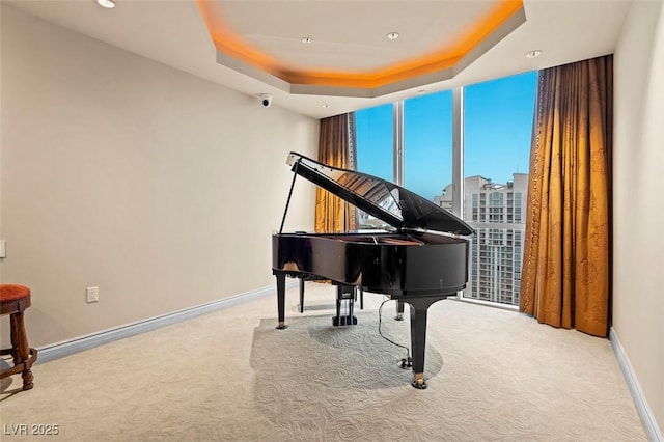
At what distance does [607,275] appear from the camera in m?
2.93

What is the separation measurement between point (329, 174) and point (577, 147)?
224 cm

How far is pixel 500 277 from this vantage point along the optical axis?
3.89 m

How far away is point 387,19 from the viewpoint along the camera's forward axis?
277 cm

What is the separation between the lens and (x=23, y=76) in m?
2.35

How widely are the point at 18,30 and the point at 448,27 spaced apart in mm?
3165

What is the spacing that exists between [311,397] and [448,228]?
155cm

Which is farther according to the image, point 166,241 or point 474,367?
point 166,241

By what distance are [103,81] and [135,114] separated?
0.33 metres

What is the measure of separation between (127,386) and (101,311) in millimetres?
949

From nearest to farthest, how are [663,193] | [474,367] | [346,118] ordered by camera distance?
1. [663,193]
2. [474,367]
3. [346,118]

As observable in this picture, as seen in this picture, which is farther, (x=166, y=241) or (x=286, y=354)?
(x=166, y=241)

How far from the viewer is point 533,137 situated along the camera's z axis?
135 inches

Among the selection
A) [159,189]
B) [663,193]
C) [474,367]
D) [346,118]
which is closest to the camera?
[663,193]

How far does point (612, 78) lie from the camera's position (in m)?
2.93

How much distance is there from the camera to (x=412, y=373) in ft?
7.57

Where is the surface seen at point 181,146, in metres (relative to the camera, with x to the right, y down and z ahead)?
(-1.48, -0.73, 3.38)

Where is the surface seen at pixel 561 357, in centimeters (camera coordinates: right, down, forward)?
(171, 102, 257)

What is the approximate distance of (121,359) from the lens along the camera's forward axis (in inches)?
98.5

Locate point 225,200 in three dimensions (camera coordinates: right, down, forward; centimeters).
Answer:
(-118, -22, 384)

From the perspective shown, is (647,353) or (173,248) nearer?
(647,353)

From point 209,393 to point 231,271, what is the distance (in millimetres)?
1979

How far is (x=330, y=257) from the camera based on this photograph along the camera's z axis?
2373 millimetres
